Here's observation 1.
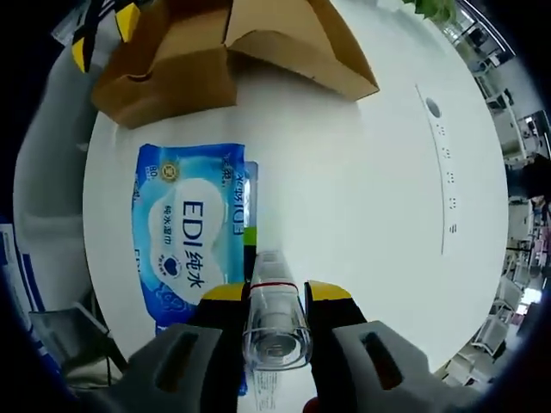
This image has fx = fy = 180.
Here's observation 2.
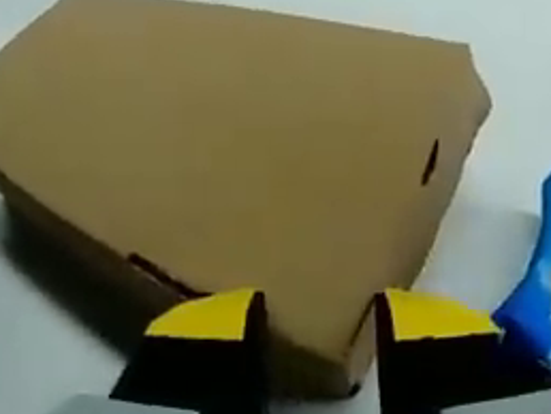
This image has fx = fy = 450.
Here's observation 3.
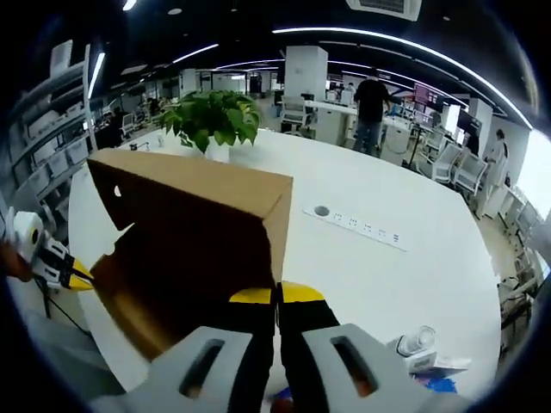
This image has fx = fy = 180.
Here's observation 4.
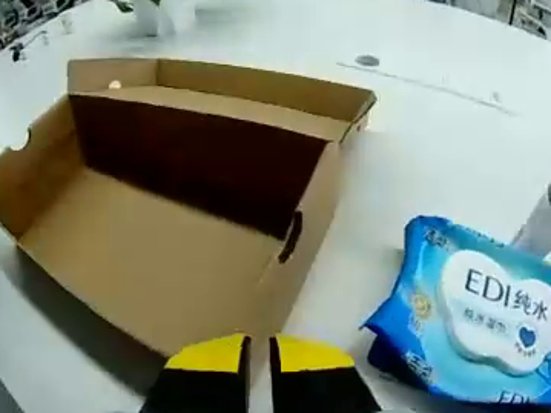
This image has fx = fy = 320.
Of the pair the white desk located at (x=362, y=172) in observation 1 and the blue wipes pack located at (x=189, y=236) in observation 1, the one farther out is the white desk.
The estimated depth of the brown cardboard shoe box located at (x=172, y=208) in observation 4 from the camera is 28.7 centimeters.
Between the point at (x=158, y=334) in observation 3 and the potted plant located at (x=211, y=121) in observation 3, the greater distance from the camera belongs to the potted plant located at (x=211, y=121) in observation 3.
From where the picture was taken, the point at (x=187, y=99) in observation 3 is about 47.6 centimeters away.
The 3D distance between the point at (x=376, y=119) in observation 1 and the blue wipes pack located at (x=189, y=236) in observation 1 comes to 24.6 centimeters.
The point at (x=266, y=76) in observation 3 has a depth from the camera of 506.3 centimeters.
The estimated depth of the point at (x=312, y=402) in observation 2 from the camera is 20.0 centimeters.
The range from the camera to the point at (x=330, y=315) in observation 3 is 6.7 centimeters.
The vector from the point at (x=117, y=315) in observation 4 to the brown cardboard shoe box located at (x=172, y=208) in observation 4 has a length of 11.1 centimeters.
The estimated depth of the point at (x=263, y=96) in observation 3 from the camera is 529.9 centimeters.
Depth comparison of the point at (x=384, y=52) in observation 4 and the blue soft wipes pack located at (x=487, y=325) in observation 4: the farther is the point at (x=384, y=52) in observation 4.
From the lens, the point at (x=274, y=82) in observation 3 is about 506.3 centimeters away.
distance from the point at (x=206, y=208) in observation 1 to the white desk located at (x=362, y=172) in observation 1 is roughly 16.3 centimeters
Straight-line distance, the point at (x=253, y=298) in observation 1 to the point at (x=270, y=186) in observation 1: 11.4 centimeters.
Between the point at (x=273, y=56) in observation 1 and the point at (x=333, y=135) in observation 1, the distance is 10.9 centimeters.
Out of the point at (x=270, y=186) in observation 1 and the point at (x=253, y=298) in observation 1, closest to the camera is the point at (x=253, y=298) in observation 1.
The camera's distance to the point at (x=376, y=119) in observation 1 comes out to 18.8 centimeters.
